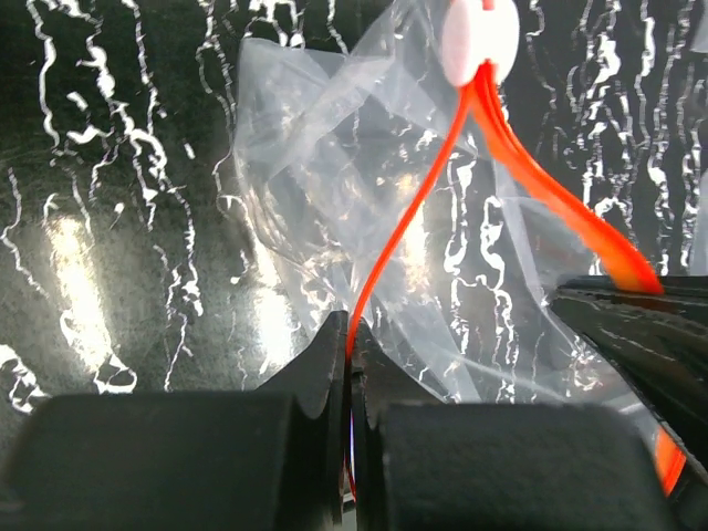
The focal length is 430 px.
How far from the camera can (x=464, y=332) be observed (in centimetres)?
43.5

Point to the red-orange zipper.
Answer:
(404,227)

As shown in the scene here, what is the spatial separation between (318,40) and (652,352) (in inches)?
11.24

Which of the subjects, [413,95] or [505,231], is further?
[505,231]

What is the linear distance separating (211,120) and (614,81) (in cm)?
37.6

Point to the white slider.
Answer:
(481, 38)

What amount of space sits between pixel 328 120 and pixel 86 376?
0.249 metres

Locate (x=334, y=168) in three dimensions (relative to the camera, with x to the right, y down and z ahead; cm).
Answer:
(-1.6, -7.6, 32.4)

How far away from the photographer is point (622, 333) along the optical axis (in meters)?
0.130

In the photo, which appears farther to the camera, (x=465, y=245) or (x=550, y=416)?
(x=465, y=245)

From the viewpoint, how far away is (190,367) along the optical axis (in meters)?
0.321

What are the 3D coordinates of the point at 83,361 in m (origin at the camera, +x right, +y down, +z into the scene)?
(-0.187, 0.063, 0.294)

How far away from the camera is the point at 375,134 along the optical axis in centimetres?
33.5

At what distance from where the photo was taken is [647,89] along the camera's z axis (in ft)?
1.406

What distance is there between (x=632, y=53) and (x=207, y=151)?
16.06 inches

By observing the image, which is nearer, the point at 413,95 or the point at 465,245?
the point at 413,95

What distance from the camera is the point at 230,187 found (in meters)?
0.306

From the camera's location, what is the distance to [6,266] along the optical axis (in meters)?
0.267

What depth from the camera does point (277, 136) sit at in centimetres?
30.7
